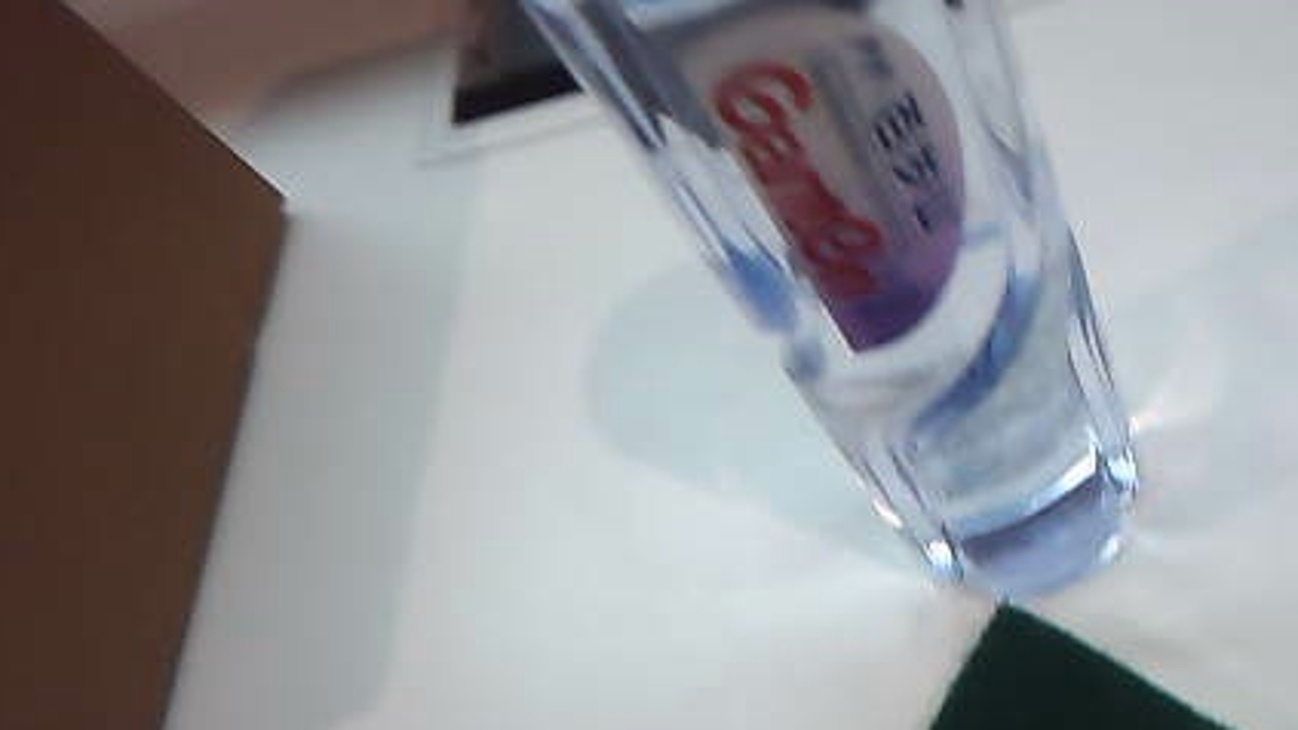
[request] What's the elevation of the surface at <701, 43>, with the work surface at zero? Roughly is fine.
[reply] 8 inches
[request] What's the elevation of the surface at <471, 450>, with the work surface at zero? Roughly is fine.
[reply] 0 inches
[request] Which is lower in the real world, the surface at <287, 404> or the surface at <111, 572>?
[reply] the surface at <287, 404>
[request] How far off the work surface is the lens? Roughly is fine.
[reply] 13 inches
